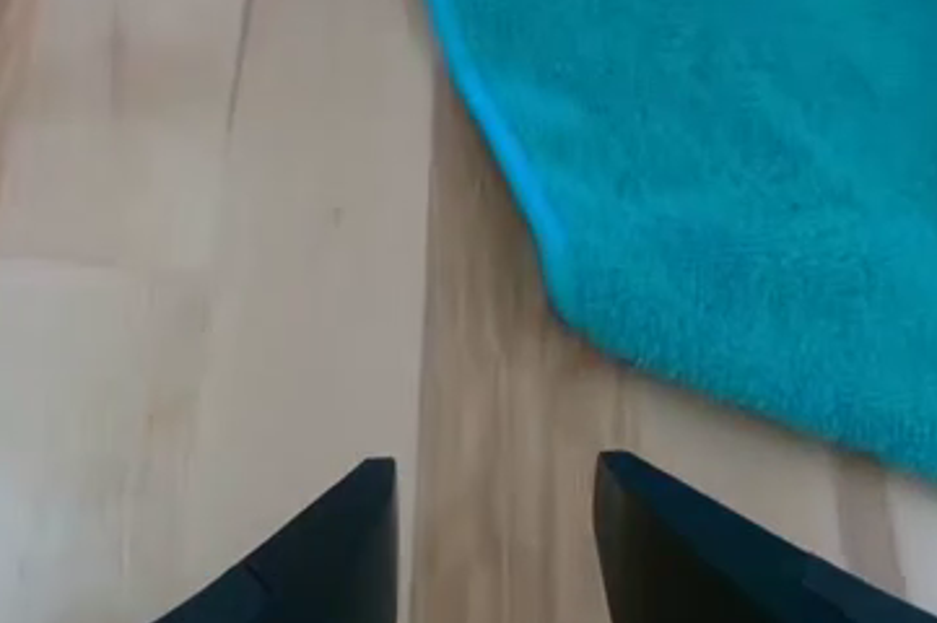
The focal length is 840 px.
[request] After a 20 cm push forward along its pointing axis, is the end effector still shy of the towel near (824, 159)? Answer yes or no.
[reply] No
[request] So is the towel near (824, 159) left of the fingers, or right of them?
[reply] Right
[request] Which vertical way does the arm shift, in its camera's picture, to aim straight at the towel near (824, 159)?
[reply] Up
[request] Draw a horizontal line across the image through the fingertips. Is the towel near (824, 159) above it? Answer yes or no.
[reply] Yes
